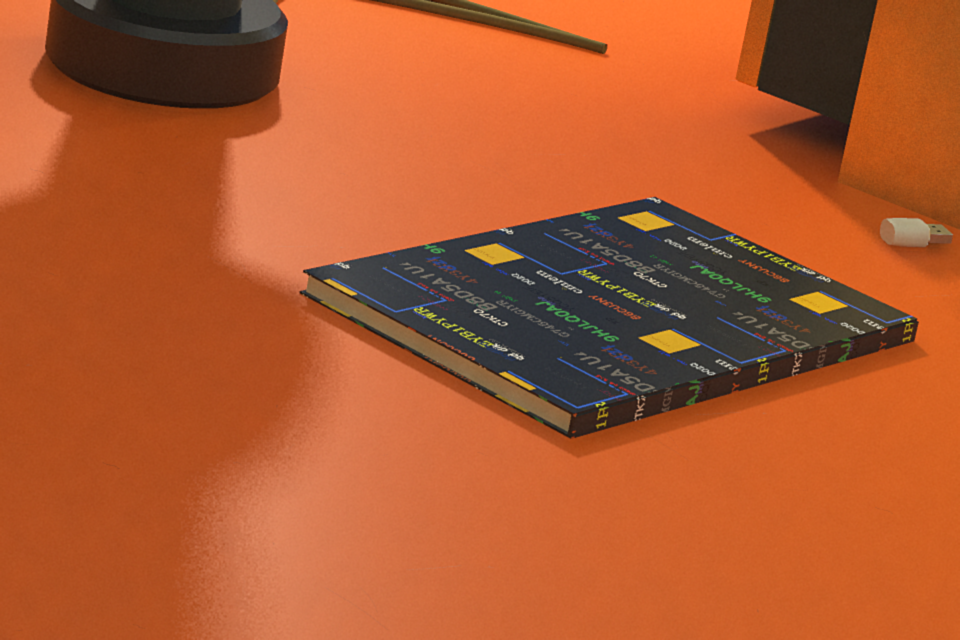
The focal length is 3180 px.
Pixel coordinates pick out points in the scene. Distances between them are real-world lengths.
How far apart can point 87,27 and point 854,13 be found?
356 millimetres

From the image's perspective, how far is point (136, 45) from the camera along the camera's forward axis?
139.4 centimetres

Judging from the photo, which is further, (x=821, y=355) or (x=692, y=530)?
(x=821, y=355)

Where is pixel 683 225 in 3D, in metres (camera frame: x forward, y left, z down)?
(1.346, -0.086, -0.040)

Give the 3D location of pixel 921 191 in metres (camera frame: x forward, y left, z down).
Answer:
(1.442, -0.200, -0.058)

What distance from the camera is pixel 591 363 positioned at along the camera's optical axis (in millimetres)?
1186

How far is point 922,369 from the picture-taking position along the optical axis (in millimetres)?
1265

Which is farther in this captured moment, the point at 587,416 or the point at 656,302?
the point at 656,302

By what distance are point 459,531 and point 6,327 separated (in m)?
0.201

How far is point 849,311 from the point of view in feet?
4.210

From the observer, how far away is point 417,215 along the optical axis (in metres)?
1.332

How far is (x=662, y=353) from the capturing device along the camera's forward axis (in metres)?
1.207

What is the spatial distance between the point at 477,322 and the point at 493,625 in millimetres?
228

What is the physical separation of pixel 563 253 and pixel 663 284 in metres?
0.044

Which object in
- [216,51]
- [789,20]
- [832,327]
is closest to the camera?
[832,327]

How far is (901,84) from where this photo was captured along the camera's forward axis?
1437mm

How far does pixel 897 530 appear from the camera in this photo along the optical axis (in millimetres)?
1116

